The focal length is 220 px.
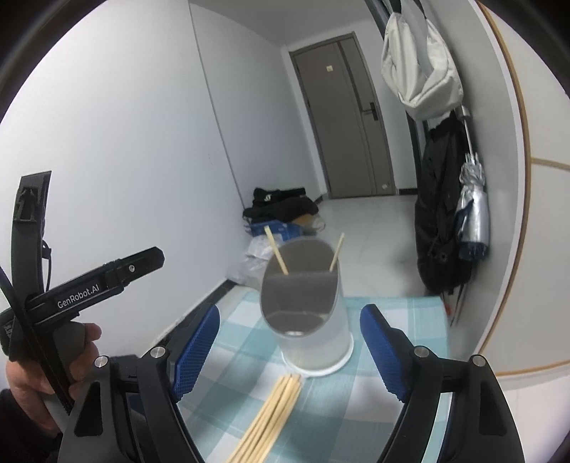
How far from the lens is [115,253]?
30.40 inches

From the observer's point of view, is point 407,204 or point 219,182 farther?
point 407,204

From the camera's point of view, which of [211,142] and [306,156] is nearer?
[211,142]

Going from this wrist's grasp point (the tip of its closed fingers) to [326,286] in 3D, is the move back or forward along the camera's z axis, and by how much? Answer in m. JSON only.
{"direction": "forward", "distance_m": 0.148}

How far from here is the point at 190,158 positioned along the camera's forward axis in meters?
1.115

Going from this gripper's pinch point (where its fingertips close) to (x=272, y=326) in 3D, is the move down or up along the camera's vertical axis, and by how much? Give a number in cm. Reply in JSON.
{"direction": "down", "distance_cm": 6.7}

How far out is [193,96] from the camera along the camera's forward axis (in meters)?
1.062

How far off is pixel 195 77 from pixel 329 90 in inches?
63.66

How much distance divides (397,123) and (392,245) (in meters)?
1.510

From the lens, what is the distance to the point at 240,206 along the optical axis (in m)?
1.502

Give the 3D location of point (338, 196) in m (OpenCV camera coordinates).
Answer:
(0.592, -0.638, 2.714)

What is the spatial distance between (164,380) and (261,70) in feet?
7.874

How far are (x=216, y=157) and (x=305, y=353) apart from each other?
53.11 inches

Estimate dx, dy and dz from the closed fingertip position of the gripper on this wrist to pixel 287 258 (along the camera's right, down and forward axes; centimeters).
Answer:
(-0.7, -1.9, 19.0)

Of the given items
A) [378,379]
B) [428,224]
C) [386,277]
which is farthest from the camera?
[386,277]

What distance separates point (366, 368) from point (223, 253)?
1230 mm

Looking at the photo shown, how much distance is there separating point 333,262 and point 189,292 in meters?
1.103

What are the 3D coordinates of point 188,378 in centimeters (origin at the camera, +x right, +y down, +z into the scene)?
(-4.3, 5.5, 7.3)

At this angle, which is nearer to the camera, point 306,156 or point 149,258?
point 149,258

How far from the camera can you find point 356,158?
7.725ft

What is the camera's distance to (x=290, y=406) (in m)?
0.245

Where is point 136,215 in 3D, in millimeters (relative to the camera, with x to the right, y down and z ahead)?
(-754, -149, 862)

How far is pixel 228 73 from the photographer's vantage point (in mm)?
1289

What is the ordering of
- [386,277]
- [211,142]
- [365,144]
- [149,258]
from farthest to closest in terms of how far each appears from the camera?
[365,144]
[211,142]
[386,277]
[149,258]

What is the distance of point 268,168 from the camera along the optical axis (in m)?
1.797

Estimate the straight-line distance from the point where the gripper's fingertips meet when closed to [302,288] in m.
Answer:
0.166

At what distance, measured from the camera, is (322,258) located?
296 mm
